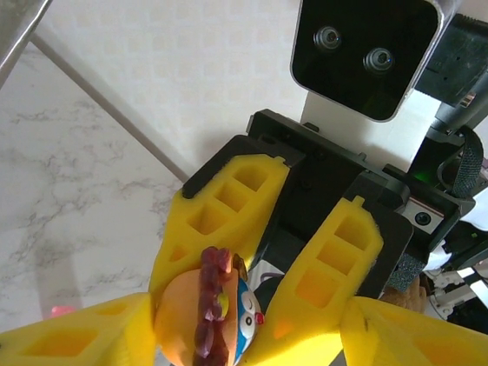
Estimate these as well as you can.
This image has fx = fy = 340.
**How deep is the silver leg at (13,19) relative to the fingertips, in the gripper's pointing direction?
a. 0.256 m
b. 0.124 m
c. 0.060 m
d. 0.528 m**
a. 0.256 m

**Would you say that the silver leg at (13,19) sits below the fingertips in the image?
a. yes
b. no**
b. no

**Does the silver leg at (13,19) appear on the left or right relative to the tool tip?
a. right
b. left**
b. left

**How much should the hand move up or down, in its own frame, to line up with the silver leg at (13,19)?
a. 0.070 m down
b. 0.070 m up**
b. 0.070 m up

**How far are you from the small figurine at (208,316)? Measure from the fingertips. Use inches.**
0.9 in

